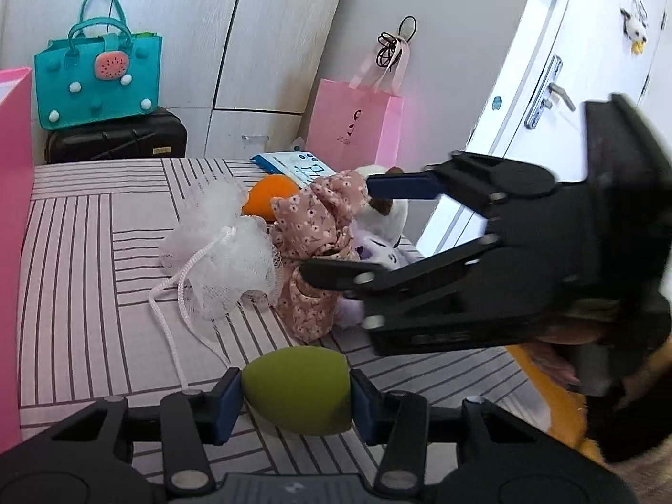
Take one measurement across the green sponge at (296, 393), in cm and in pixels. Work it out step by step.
True size: about 3.6 cm
Edges: (294, 347), (298, 433)
Size in pixels = sqrt((298 - 294)^2 + (433 - 347)^2) = 86 px
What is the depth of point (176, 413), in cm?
9.0
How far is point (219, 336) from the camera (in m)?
0.200
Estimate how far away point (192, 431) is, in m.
0.080
